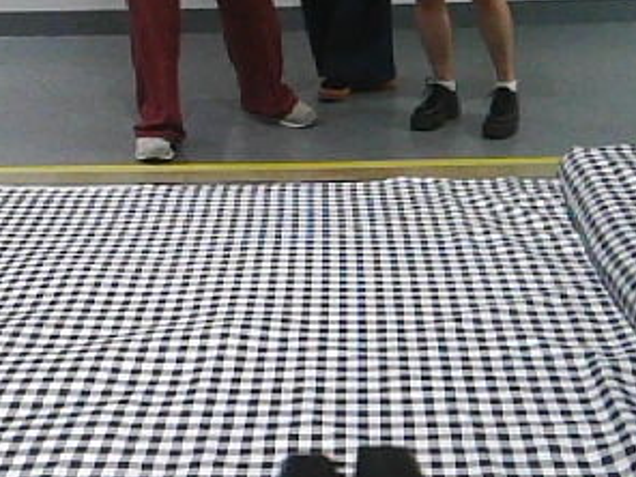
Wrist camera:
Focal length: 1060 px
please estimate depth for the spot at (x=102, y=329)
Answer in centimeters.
It's roughly 114.0 centimeters from the lens.
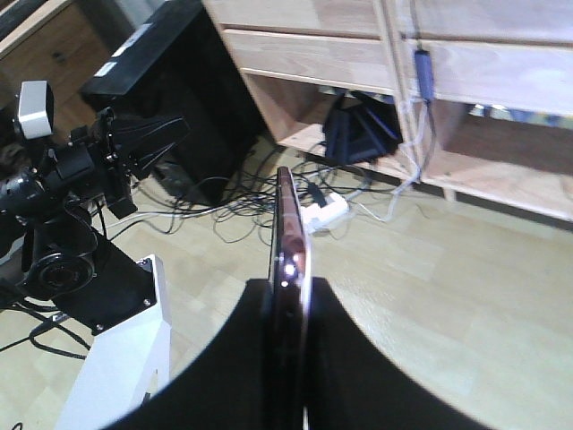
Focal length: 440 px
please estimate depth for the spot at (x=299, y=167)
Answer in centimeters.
It's roughly 173.7 centimeters from the lens.
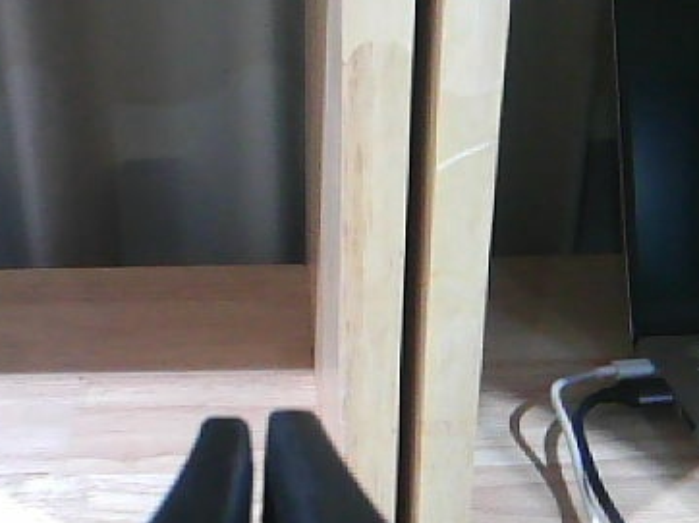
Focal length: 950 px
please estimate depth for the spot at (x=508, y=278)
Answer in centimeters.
It's roughly 57.5 centimeters from the lens.
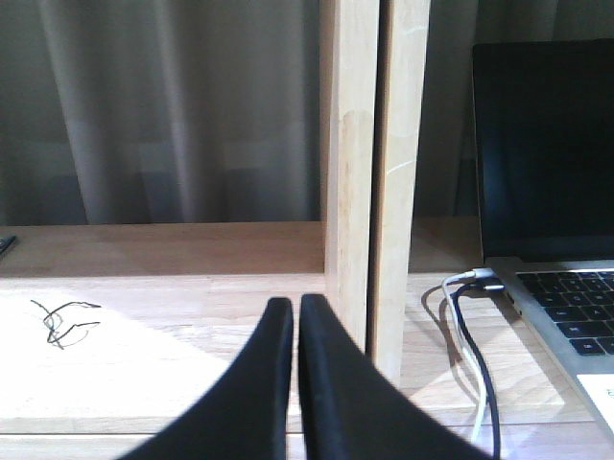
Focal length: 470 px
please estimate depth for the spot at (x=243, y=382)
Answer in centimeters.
It's roughly 7.7 centimeters from the lens.
